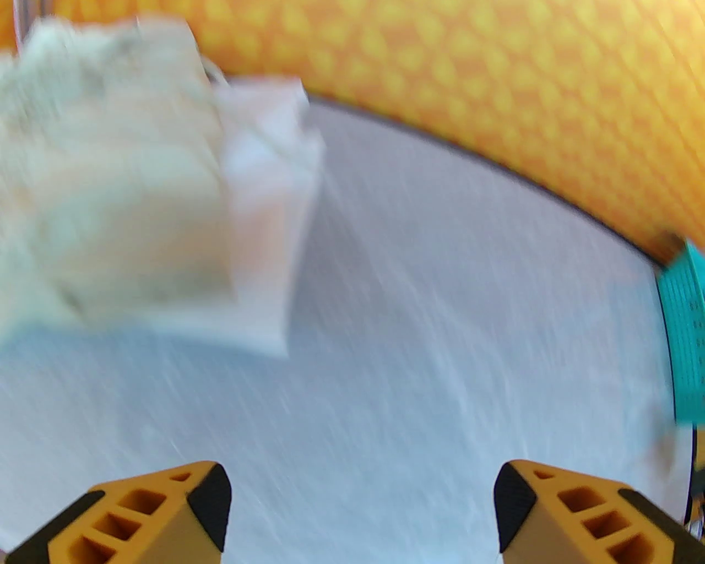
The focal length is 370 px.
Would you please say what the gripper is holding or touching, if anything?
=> The gripper is open and is not holding anything.
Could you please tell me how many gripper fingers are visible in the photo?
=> Two fingers
At what distance from the camera does the surface at (202, 98) appear? Use a full sentence.
=> The distance between the lens and the surface at (202, 98) is 226 millimeters.
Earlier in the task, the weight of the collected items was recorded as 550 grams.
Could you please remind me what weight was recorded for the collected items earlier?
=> 550 grams
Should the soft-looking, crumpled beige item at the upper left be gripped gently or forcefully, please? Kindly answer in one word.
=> Gently
Distance of the surface at (233, 404) relative to the spot at (267, 220)? Use a full sentence.
=> In the real scene, the spot at (267, 220) and the surface at (233, 404) are separated by 136 millimeters, point to point.
